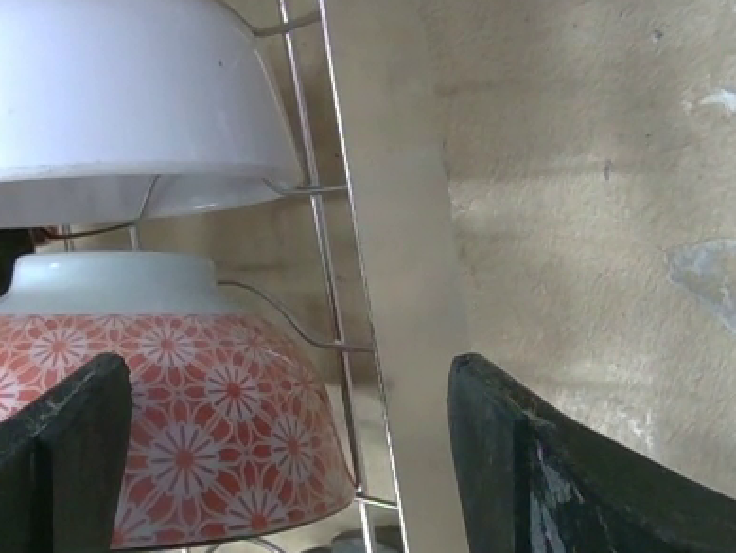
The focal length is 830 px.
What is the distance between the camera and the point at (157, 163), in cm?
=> around 14.9 cm
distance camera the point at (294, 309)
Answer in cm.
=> around 27.5 cm
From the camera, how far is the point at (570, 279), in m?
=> around 0.210 m
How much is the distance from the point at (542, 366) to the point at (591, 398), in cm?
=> around 1.5 cm
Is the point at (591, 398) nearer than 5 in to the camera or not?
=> no
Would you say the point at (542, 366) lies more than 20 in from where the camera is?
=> no
